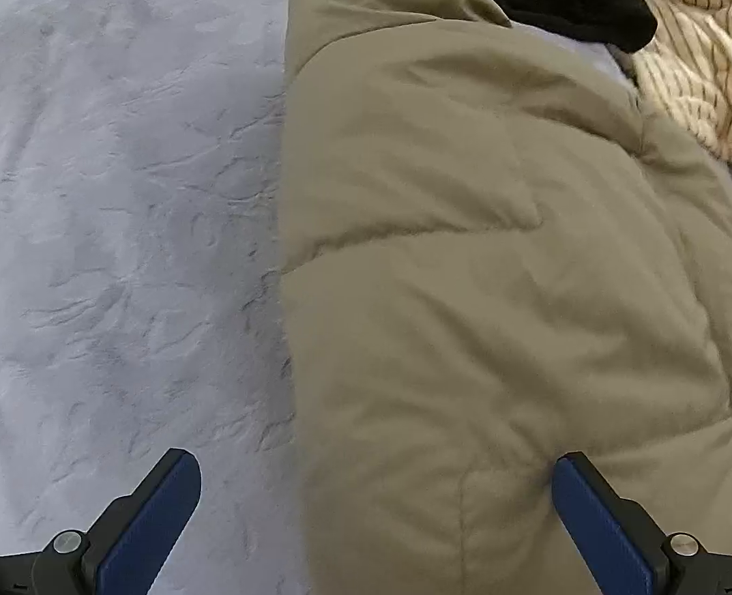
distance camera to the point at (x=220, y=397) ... 185 mm
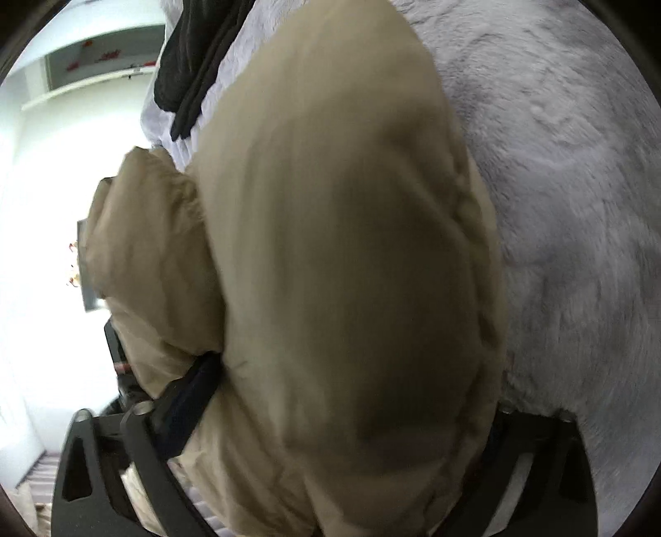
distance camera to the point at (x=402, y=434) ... 59 mm
